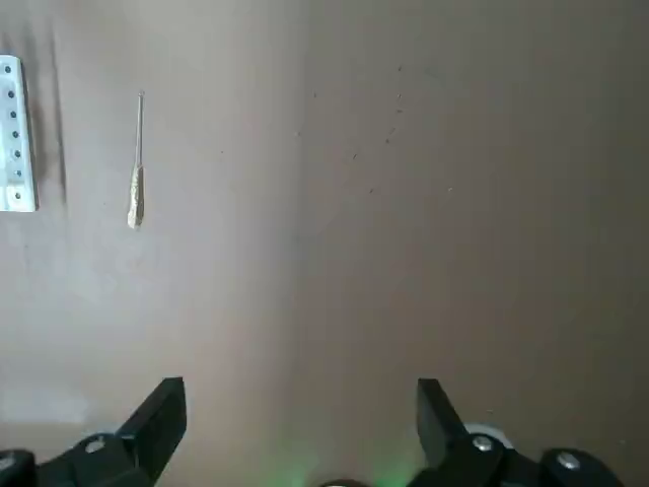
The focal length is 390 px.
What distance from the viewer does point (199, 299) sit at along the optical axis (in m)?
0.615

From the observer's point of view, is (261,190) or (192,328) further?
(192,328)

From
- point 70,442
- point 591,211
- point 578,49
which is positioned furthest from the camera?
point 70,442

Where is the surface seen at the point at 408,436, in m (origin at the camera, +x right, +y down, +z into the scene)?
(0.136, 0.317, 0.645)

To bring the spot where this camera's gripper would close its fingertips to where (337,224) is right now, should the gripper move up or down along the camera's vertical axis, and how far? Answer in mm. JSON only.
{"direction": "up", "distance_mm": 85}

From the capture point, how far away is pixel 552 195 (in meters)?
0.557

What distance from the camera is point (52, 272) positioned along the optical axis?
2.024ft

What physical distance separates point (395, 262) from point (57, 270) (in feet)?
1.740

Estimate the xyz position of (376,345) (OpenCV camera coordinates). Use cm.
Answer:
(8.0, 15.7, 61.6)

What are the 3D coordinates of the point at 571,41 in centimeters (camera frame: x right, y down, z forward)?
(32.5, -27.1, 51.6)

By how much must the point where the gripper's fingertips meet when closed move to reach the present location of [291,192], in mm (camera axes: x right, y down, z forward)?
(-42, -132, 418)

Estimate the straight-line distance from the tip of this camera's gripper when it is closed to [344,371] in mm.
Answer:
496

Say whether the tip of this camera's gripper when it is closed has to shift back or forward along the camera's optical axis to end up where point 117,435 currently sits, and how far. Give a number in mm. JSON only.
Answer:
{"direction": "back", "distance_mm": 49}

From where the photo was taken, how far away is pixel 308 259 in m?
0.593

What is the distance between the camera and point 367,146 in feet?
1.824

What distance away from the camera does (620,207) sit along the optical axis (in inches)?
21.90

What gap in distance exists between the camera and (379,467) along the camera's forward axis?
25.97 inches

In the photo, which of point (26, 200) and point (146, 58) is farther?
point (26, 200)

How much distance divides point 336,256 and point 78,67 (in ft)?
1.498

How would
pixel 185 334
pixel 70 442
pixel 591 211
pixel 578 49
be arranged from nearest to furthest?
pixel 578 49
pixel 591 211
pixel 185 334
pixel 70 442

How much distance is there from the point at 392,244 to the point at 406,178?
0.320 feet

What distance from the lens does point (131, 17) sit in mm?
536

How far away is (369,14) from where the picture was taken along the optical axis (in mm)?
521

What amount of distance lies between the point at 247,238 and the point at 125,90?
0.896 feet

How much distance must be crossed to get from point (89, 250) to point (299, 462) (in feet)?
1.603

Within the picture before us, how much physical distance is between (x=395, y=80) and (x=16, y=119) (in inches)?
21.66
